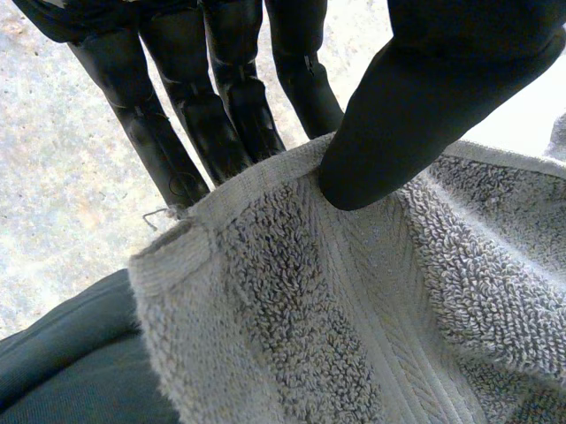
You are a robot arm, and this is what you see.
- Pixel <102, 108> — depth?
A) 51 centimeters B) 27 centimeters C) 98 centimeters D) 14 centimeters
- A) 51 centimeters
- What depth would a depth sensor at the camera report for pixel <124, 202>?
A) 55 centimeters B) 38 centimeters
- A) 55 centimeters
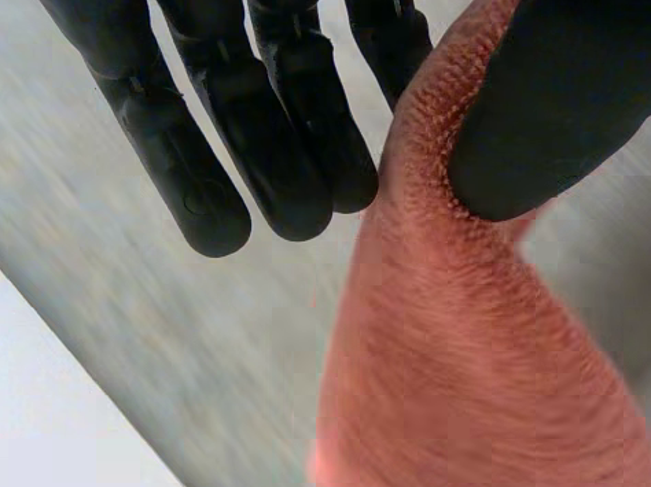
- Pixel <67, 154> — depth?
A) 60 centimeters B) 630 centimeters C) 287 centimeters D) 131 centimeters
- A) 60 centimeters
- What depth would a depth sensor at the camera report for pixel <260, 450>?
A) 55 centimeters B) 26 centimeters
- A) 55 centimeters
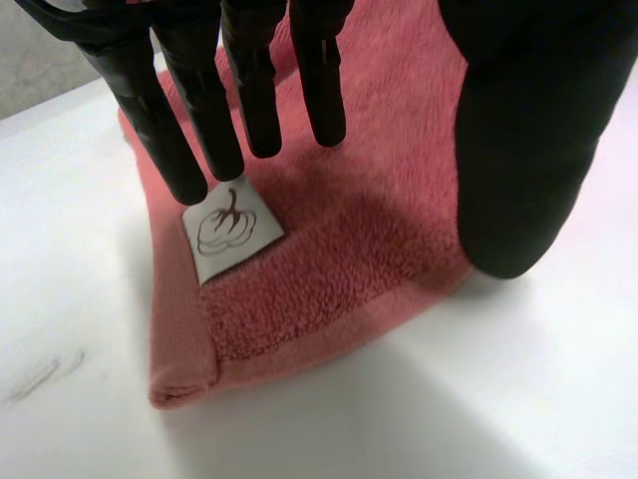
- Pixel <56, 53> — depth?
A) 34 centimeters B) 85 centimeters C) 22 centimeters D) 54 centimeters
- D) 54 centimeters
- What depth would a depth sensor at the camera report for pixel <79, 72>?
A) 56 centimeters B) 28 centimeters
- A) 56 centimeters
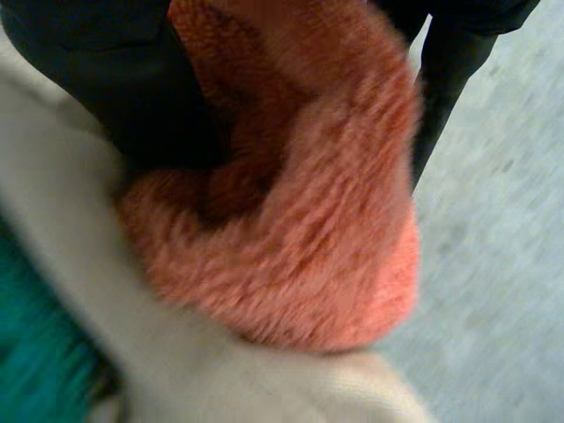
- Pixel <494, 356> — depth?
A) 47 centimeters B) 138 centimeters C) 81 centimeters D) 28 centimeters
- A) 47 centimeters
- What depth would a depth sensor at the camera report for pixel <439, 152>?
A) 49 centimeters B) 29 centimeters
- A) 49 centimeters
